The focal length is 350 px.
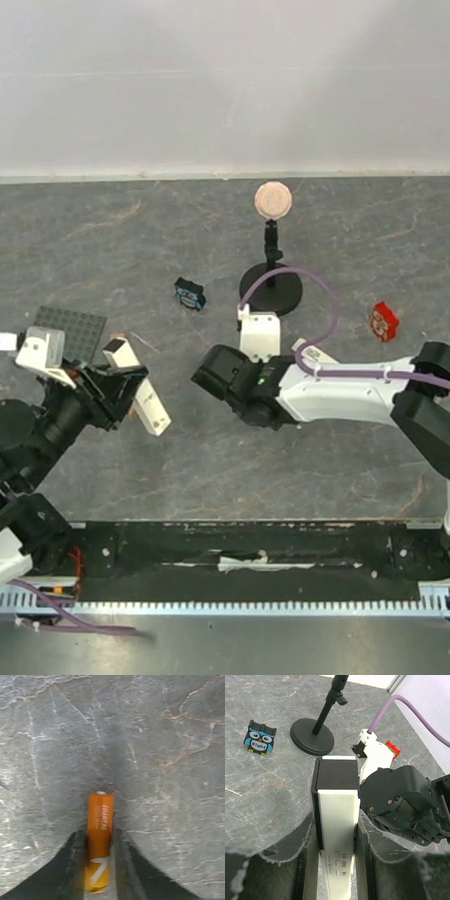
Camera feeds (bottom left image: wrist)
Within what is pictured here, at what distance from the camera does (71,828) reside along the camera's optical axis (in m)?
0.15

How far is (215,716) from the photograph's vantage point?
0.15 meters

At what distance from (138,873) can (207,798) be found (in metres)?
0.07

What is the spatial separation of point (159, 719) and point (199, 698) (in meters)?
0.02

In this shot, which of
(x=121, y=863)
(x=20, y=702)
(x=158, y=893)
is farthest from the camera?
(x=20, y=702)

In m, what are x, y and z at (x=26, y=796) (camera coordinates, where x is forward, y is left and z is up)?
(0.149, 0.037, -0.004)

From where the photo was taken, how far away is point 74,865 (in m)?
0.10

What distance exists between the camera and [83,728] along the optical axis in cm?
14.6

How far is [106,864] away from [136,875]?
5.6 cm

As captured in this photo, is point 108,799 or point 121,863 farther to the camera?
point 108,799

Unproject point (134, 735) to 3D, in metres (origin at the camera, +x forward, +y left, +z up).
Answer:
(0.147, -0.009, 0.022)

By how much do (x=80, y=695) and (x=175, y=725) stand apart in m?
0.04

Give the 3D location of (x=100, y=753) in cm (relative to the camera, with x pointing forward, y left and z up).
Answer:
(14.8, 0.5, 1.4)

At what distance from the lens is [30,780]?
0.15m

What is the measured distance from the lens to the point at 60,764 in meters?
0.15

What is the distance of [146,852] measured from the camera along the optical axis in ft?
0.51

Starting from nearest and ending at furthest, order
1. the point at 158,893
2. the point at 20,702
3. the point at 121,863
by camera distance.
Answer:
the point at 158,893 < the point at 121,863 < the point at 20,702

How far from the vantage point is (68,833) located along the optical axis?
0.501 feet

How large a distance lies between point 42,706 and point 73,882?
8.1 centimetres

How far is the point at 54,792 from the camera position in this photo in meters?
0.15

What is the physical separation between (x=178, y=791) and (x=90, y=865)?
4.9cm

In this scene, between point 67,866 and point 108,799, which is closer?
point 67,866
